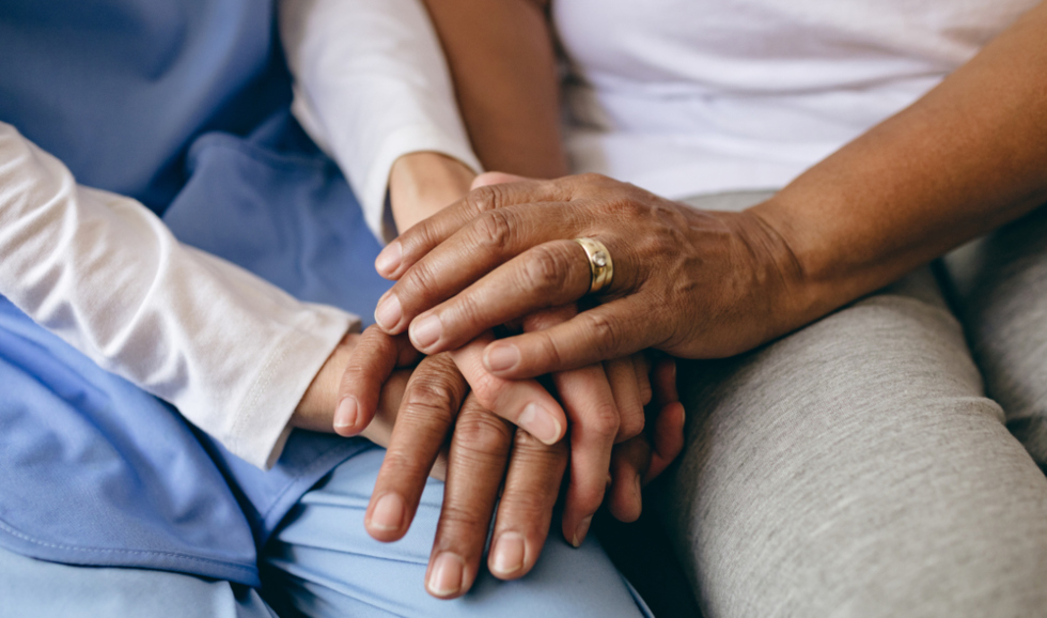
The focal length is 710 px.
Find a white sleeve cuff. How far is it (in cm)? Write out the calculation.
Location: (284, 384)
Opposite edges: (241, 457), (331, 309)
Size in pixels = sqrt((331 - 241)^2 + (457 - 309)^2) = 173 px
Actual size ≈ 7.5 cm
Distance from the camera = focal length * actual size / size in pixels = 710 * 7.5 / 173 = 30.8 cm
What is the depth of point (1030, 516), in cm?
24.9
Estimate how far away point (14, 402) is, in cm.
29.2
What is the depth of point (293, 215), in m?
0.428
